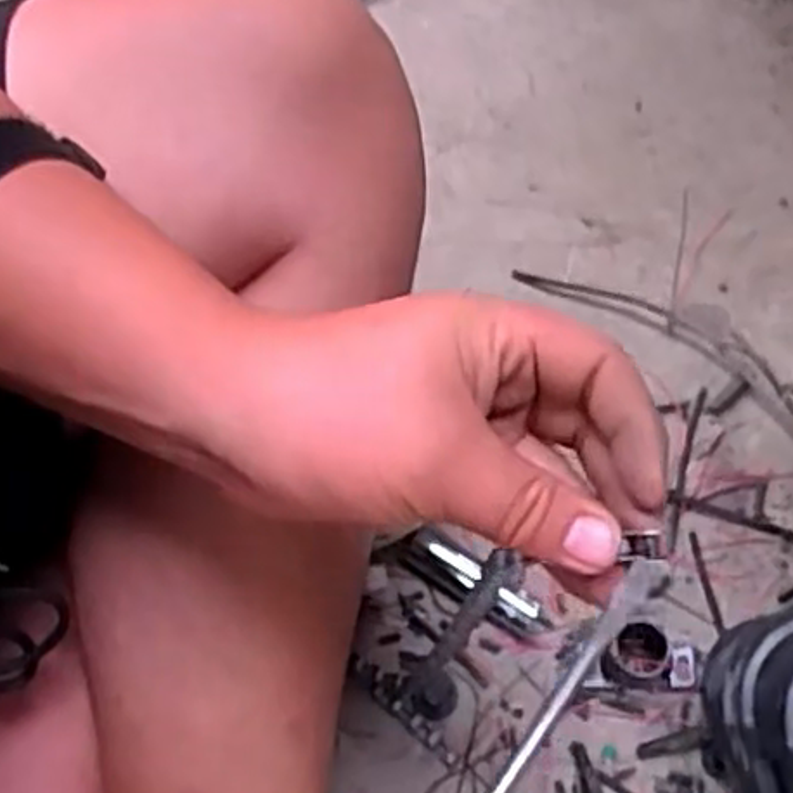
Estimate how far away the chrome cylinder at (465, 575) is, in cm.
59.1
